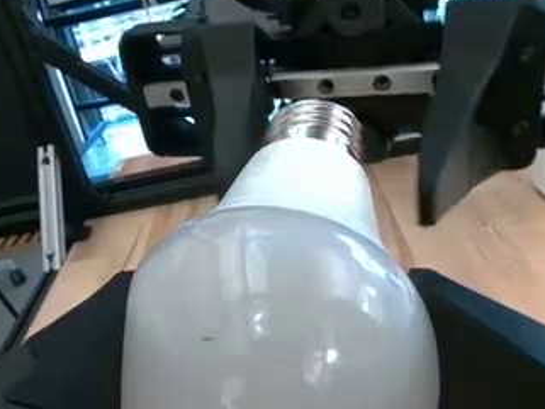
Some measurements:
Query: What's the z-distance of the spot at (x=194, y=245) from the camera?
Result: 88 mm
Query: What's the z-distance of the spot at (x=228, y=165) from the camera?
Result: 176 mm
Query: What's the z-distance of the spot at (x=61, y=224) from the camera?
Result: 621 mm
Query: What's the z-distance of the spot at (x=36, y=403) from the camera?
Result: 58 mm
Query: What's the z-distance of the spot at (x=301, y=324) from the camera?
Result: 79 mm
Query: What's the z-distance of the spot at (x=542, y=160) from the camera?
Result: 510 mm
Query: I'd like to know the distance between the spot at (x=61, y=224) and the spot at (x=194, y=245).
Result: 582 mm
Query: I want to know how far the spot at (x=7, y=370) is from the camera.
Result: 64 mm
